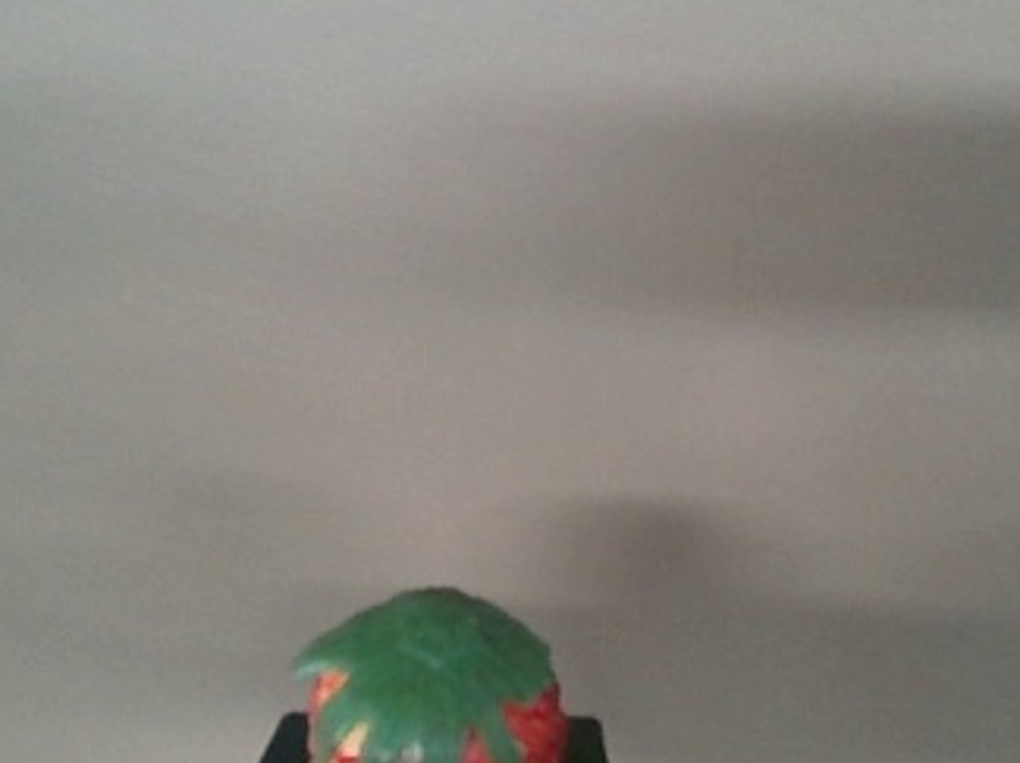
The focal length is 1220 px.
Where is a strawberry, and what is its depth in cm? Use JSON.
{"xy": [437, 726], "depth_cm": 13.4}
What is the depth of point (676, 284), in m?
0.18
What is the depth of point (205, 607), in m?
0.22
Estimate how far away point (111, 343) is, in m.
0.20
